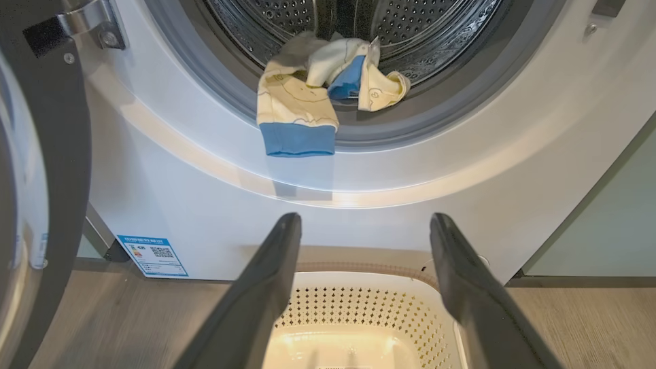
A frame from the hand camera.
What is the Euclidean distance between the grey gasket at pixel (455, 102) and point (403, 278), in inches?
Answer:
9.7 in
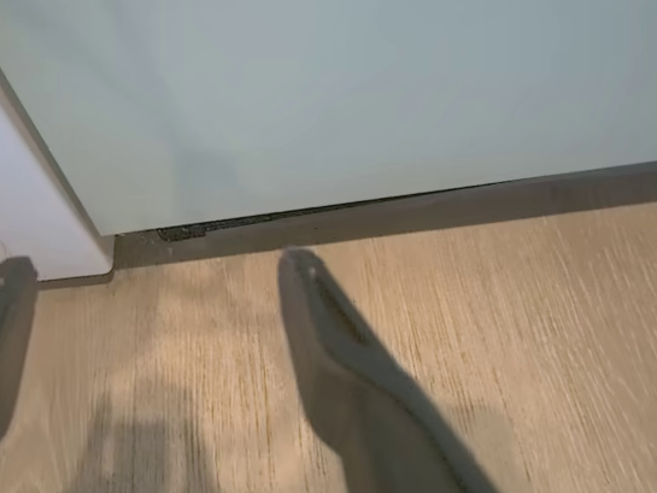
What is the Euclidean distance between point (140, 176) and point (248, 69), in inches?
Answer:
3.6 in
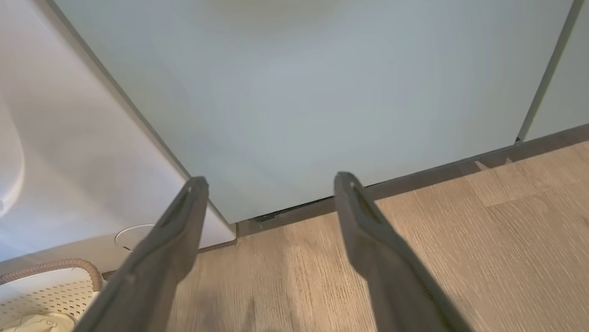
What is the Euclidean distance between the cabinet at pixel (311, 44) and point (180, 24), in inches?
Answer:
4.2 in
